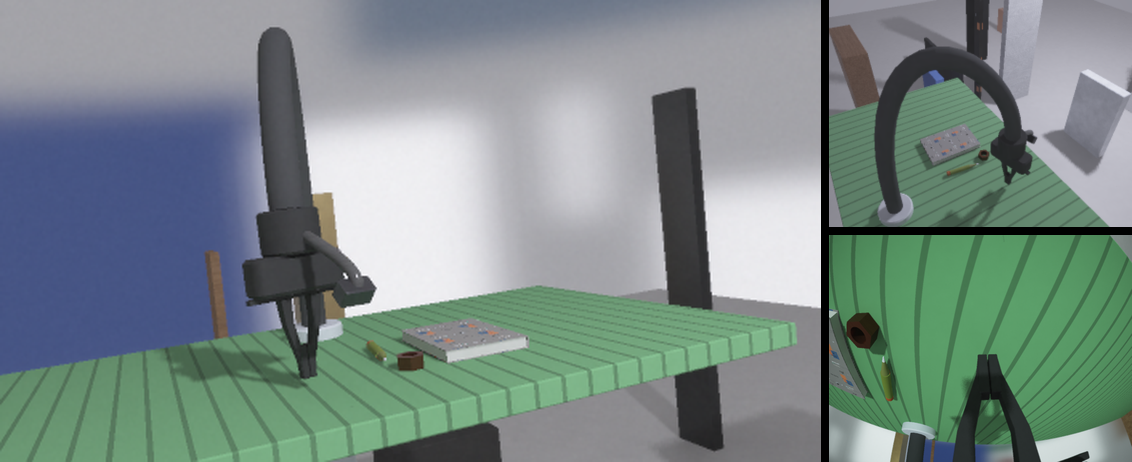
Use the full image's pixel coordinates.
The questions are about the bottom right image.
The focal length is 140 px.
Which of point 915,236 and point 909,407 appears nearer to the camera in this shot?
point 915,236

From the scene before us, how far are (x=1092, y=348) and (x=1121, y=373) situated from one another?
0.175 metres

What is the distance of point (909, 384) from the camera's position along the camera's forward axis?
18.0 centimetres

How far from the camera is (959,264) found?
0.294 ft

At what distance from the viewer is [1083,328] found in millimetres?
127

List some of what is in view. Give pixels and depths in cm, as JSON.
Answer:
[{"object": "nut", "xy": [866, 327], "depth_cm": 10.1}, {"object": "marker", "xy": [886, 381], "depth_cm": 15.5}]

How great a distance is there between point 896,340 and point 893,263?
7.8cm

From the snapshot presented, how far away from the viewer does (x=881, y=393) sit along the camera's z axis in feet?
0.662

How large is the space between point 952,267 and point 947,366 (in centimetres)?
10.4

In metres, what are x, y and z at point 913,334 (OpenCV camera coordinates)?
(-0.063, -0.014, 0.127)

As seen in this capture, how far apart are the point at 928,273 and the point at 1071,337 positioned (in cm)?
15.1

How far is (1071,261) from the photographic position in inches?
3.33

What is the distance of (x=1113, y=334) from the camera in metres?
0.132

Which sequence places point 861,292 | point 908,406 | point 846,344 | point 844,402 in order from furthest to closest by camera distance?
1. point 844,402
2. point 908,406
3. point 846,344
4. point 861,292

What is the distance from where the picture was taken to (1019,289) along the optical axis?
4.04 inches

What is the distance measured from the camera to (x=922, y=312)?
11.2cm

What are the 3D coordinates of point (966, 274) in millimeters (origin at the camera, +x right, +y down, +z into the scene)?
(-10, -53, 95)

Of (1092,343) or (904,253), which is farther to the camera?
(1092,343)
